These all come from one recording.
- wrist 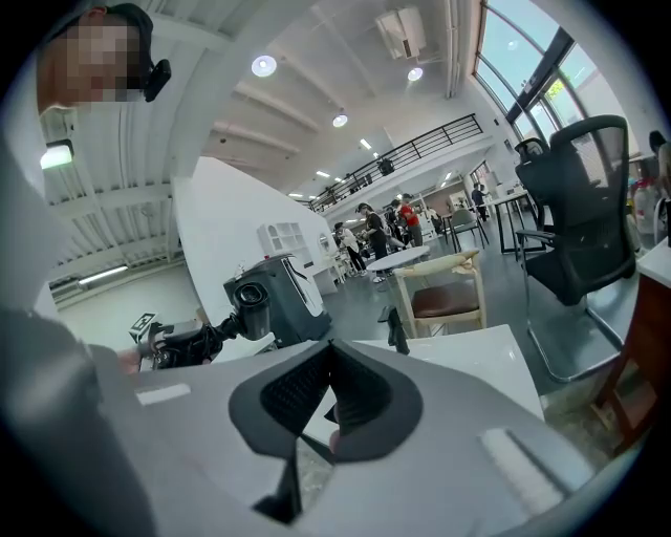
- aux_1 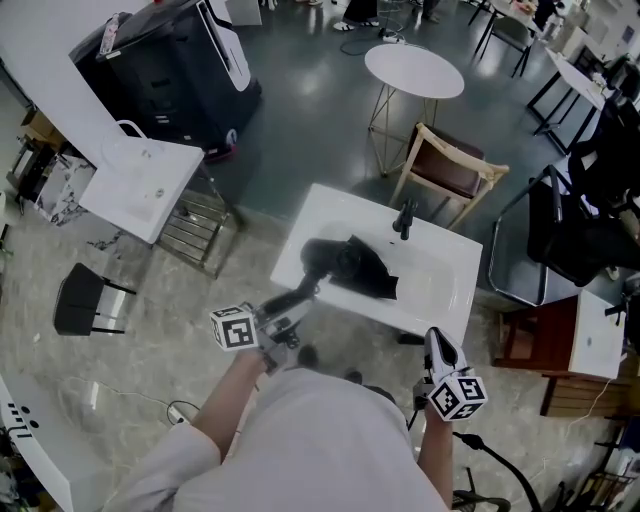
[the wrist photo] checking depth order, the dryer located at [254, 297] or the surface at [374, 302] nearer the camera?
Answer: The dryer located at [254, 297].
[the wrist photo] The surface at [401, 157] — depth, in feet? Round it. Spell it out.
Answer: Fifteen feet.
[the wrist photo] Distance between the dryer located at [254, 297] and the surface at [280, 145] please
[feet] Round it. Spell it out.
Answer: Twenty-four feet.
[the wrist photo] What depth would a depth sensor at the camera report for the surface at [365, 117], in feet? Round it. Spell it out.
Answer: Fifteen feet.
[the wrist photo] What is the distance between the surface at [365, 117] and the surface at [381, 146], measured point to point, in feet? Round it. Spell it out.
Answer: Four feet.
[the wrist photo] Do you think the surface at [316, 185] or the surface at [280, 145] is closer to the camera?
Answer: The surface at [280, 145].
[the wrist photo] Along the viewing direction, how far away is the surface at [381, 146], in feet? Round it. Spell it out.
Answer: Eighteen feet.
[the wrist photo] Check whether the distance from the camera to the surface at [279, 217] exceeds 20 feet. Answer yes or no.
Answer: No.
